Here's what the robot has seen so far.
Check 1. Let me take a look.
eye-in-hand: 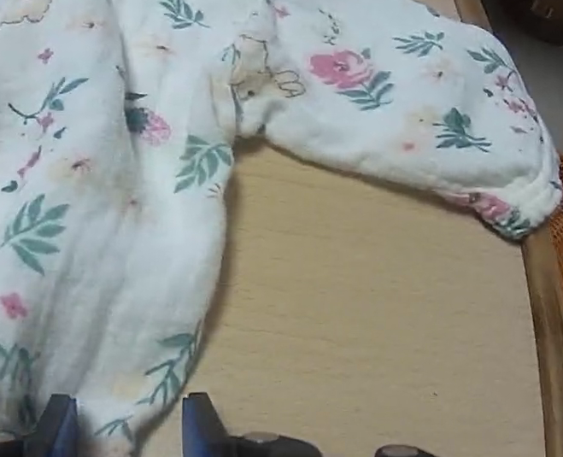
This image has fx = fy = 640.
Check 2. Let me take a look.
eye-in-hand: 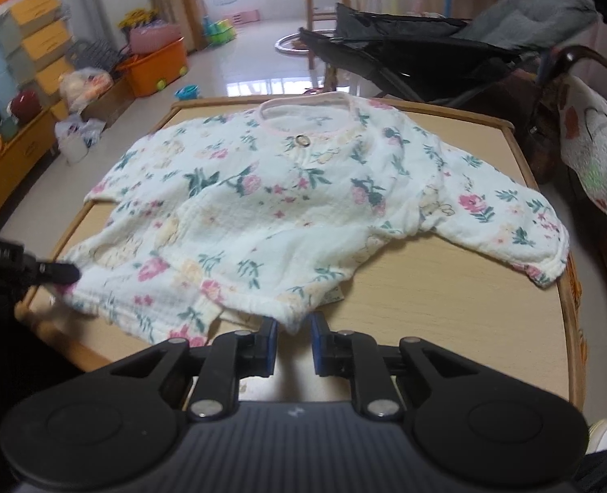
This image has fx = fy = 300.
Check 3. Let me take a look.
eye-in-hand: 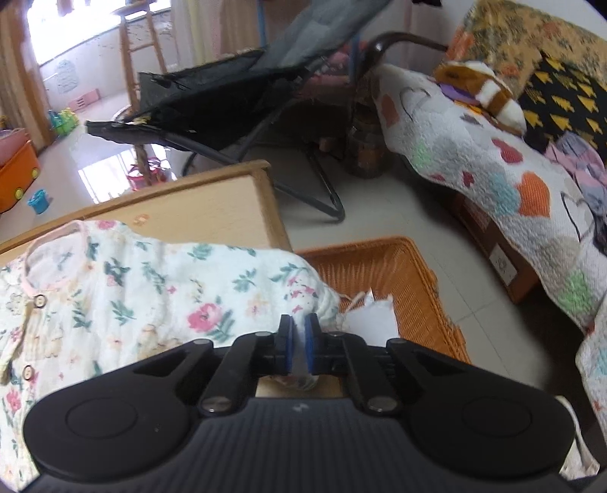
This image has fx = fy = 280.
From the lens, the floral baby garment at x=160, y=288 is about 20 cm away.
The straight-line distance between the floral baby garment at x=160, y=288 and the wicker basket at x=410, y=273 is 53 cm.
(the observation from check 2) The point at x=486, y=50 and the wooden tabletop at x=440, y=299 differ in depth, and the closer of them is the wooden tabletop at x=440, y=299.
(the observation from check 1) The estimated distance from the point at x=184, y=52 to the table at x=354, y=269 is 11 cm.
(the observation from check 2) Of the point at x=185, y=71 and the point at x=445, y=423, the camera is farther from the point at x=185, y=71.
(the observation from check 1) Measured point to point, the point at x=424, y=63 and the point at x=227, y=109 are 9 cm apart.
